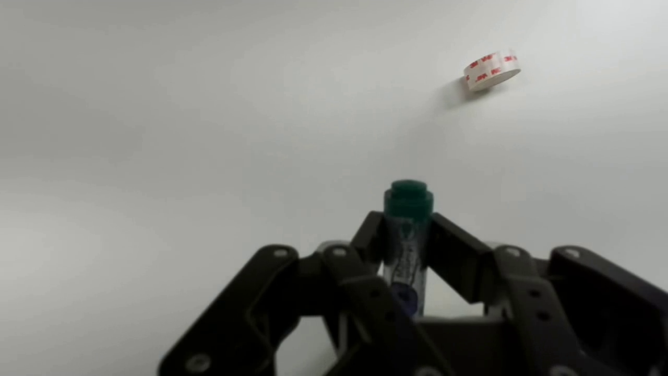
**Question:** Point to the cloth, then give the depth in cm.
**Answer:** Not in view

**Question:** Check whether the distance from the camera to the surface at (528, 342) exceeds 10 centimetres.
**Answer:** No

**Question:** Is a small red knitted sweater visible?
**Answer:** No

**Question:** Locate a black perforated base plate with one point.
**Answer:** Black perforated base plate not found

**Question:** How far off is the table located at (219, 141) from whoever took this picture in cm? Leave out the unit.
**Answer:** 32.9

